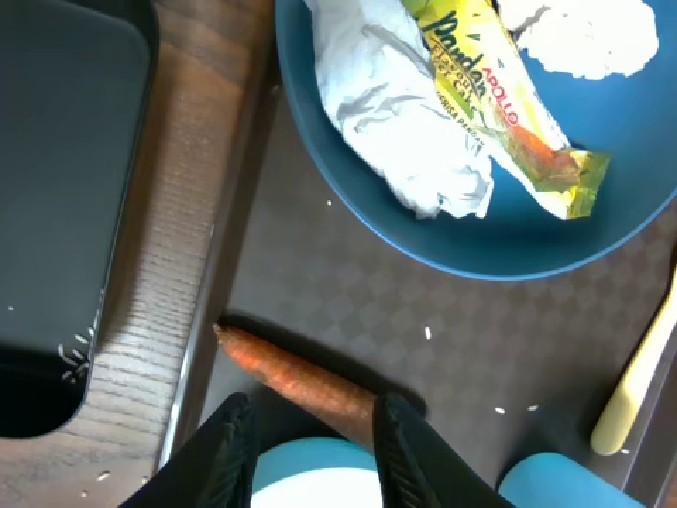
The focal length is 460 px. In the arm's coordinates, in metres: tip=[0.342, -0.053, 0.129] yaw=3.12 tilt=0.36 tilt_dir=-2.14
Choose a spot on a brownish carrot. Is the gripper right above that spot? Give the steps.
Brownish carrot: pixel (330, 397)
Where the gripper would land: (256, 282)
Error right in the image: about 0.034 m
Error up in the image: about -0.053 m
Image right, in the arm's axes = (cos(yaw), sin(yaw)) = (cos(3.12), sin(3.12)) = (-1.000, 0.022)
Image up, in the arm's axes = (-sin(yaw), cos(yaw)) = (-0.022, -1.000)
Move = error right * image right + error up * image up = 0.034 * (-1.000, 0.022) + (-0.053) * (-0.022, -1.000) = (-0.033, 0.054) m
New position = tip + move = (0.342, -0.053) + (-0.033, 0.054) = (0.309, 0.001) m
Length of the move = sqrt((-0.033)^2 + 0.054^2) = 0.063 m
Lined up (within 0.02 m)? 0.063 >= 0.02, so no
